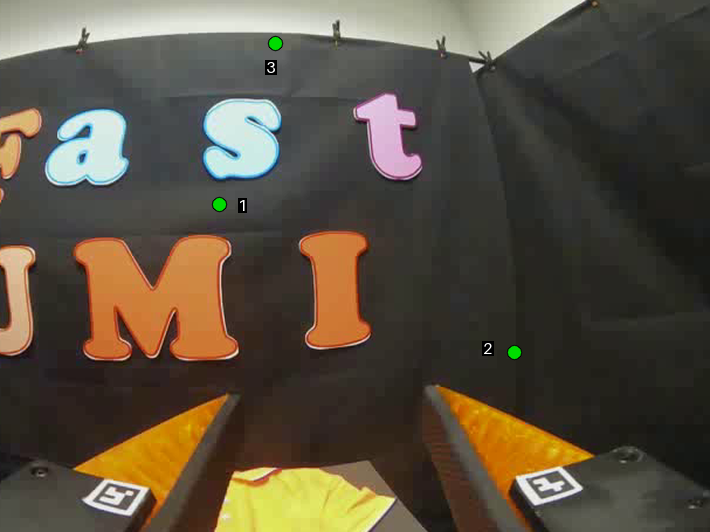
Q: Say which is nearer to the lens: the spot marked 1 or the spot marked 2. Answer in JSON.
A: {"value": "spot marked 1"}
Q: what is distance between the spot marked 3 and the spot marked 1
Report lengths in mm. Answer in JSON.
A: {"value_mm": 610}
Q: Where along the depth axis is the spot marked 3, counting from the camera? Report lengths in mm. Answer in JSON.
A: {"value_mm": 944}
